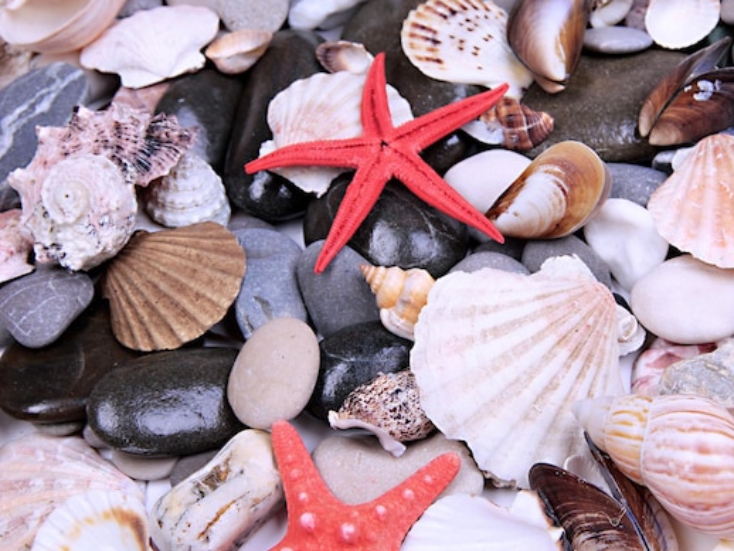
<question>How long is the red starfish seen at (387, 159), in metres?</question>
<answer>0.109</answer>
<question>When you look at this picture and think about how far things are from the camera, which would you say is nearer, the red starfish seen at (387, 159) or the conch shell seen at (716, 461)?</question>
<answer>conch shell</answer>
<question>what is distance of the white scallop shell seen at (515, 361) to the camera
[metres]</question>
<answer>0.434</answer>
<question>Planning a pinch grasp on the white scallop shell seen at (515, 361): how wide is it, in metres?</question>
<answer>0.077</answer>
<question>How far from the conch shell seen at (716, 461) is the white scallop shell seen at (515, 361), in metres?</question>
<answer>0.086</answer>
